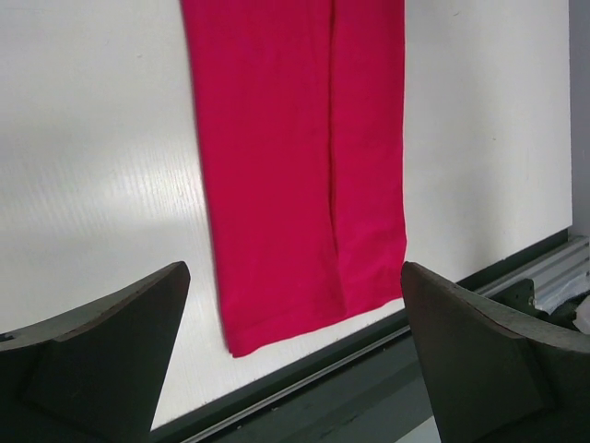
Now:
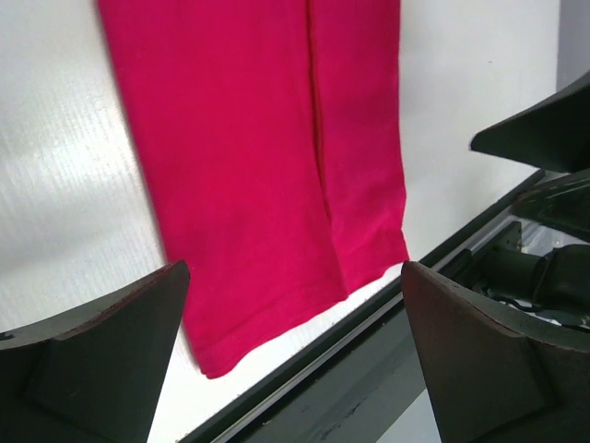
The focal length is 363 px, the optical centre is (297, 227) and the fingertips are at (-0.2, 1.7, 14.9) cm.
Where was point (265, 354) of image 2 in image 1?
[280, 353]
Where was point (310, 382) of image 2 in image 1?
[315, 384]
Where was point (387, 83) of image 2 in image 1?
[392, 153]
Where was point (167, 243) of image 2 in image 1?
[217, 253]
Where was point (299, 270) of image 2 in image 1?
[309, 288]
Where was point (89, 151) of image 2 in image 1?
[178, 190]
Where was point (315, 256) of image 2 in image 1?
[323, 279]
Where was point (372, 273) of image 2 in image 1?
[374, 302]
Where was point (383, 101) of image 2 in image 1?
[388, 167]
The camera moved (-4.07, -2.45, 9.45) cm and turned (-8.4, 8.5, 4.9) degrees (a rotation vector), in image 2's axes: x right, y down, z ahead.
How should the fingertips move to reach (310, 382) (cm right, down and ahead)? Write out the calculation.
Same point in image 1: (315, 384)
Lens distortion: small
With the camera's turn undone = (315, 384) rotated by (8.4, -8.5, -4.9) degrees = (272, 325)
Shift in y = 325 − 382 = -57 px
Pixels from centre = 325 − 227 = 98 px
Depth = (focal length × move down − pixels from centre × move ahead) ÷ shift = (363 × (-2.45) − 98 × 9.45) ÷ (-57) = (-889.35 − 926.1) ÷ (-57) = -1815.45 ÷ (-57) = 31.9 cm
Right of the camera = (x − centre x) × depth ÷ focal length = (310 − 297) × 31.9 ÷ 363 = 1.1 cm
Down from the camera = (y − centre y) × depth ÷ focal length = (382 − 227) × 31.9 ÷ 363 = 13.6 cm
From the fingertips = (right, down, depth) − fingertips = (1.1, 13.6, 31.9) − (-0.2, 1.7, 14.9) = (1.3, 11.9, 17.0) cm
Is that point where the fingertips would close? no
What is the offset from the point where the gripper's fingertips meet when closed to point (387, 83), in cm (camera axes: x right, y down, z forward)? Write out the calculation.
Same point in image 1: (392, 153)
Lens distortion: small
With the camera's turn undone = (392, 153) rotated by (8.4, -8.5, -4.9) degrees = (330, 92)
Shift in x = 330 − 387 = -57 px
Pixels from centre = 330 − 297 = 33 px
Depth = (focal length × move right − pixels from centre × move ahead) ÷ shift = (363 × (-4.07) − 33 × 9.45) ÷ (-57) = (-1477.41 − 311.85) ÷ (-57) = -1789.26 ÷ (-57) = 31.4 cm
Right of the camera = (x − centre x) × depth ÷ focal length = (387 − 297) × 31.4 ÷ 363 = 7.8 cm
Down from the camera = (y − centre y) × depth ÷ focal length = (83 − 227) × 31.4 ÷ 363 = -12.5 cm
From the fingertips = (right, down, depth) − fingertips = (7.8, -12.5, 31.4) − (-0.2, 1.7, 14.9) = (8.0, -14.2, 16.5) cm
Is that point where the fingertips would close? no
